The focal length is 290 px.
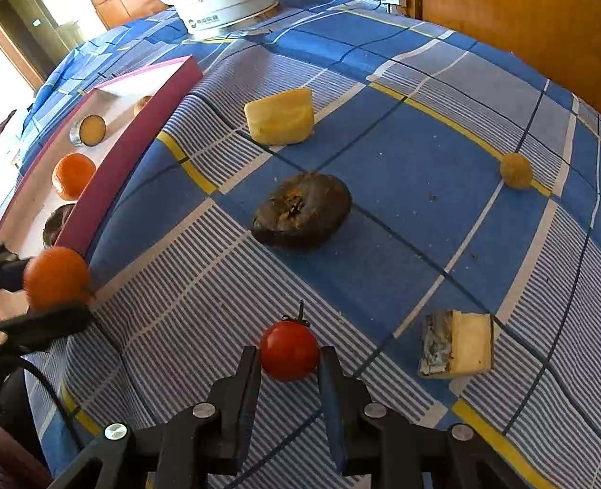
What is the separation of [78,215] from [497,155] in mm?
297

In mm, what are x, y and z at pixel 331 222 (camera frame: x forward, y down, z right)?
(127, -10, 13)

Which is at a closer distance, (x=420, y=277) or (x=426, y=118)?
(x=420, y=277)

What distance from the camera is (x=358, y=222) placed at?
158 millimetres

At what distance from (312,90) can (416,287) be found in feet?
0.585

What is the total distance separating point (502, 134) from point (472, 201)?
0.262ft

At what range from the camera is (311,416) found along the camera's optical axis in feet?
0.374

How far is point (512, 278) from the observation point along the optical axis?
0.424 feet

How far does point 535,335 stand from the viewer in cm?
11.1

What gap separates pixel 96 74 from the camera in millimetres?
374

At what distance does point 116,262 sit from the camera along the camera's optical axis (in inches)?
6.00

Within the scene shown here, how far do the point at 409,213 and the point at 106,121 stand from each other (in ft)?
1.114

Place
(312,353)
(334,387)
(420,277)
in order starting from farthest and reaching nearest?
(420,277) > (312,353) > (334,387)

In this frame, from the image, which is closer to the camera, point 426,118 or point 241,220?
point 241,220

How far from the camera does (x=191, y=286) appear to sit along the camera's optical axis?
0.151m

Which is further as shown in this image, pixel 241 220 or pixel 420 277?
pixel 241 220

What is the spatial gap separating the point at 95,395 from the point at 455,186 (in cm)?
24.9

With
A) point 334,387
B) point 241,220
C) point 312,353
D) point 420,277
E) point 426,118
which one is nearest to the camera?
point 334,387

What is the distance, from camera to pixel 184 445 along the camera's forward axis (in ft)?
0.185

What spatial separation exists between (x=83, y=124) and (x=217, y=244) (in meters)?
0.226

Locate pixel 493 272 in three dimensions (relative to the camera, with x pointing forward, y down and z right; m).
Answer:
(0.133, 0.012, 0.104)

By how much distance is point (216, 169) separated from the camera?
0.627 ft

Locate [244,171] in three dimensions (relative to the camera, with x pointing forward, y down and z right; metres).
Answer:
(0.187, -0.049, -0.036)
